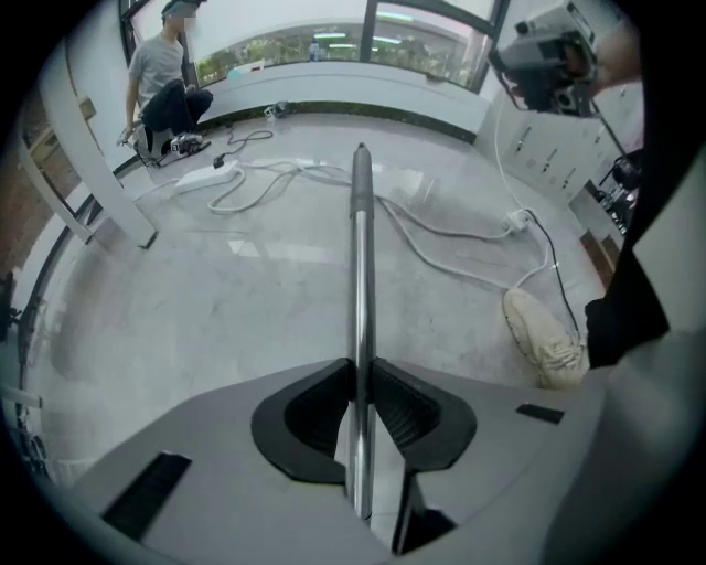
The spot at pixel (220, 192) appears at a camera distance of 336 mm.
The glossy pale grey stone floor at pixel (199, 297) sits 212 mm from the camera.
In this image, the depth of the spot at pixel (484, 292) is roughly 269 mm.
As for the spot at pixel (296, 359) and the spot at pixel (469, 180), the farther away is the spot at pixel (469, 180).
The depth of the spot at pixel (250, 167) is 402 mm.
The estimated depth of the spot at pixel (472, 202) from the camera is 425 mm.
